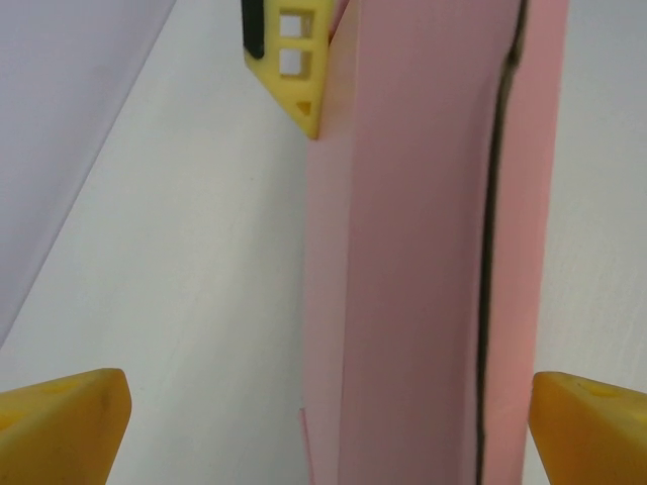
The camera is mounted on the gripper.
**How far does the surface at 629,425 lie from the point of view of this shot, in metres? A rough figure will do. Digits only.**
0.07

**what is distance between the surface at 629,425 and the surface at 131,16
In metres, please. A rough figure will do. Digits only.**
0.60

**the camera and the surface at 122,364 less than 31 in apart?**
Yes

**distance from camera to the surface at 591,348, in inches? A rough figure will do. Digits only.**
7

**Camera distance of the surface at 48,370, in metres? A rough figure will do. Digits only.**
0.40

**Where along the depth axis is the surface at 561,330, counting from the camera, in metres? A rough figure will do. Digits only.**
0.19

